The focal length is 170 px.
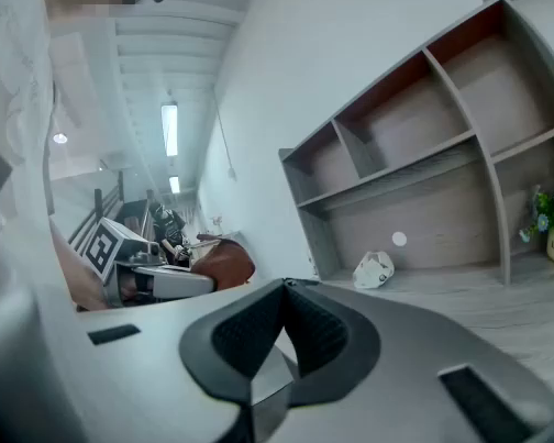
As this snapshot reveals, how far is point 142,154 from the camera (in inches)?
95.64

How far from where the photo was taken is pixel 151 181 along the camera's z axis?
333.4 centimetres

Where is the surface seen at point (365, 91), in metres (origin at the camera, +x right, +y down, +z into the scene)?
(0.231, -0.330, 0.315)

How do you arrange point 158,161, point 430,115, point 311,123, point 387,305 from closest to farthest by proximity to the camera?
point 387,305 < point 430,115 < point 311,123 < point 158,161

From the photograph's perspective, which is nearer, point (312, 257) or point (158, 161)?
point (312, 257)

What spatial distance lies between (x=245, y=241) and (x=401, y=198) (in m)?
1.599

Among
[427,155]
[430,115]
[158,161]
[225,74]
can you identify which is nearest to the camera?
[427,155]

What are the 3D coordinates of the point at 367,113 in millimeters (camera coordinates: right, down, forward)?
(304, -351, 432)

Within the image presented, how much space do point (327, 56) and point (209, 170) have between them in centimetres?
244.0

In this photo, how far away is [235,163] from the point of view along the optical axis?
5.029ft

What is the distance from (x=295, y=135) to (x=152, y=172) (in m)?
3.822

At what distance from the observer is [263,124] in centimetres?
98.3

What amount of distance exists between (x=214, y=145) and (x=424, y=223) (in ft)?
7.531

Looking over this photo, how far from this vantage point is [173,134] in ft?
6.261

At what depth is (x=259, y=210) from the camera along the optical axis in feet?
4.438

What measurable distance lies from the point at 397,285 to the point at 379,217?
0.235m

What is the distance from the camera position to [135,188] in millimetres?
3313

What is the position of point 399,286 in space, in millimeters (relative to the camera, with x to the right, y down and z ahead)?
(362, 207, 421)

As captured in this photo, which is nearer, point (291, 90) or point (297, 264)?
point (291, 90)

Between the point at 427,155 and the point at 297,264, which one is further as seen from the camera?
the point at 297,264

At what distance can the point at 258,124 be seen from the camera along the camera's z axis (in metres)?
1.028

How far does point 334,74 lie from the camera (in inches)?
18.57

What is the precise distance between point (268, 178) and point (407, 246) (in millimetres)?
896
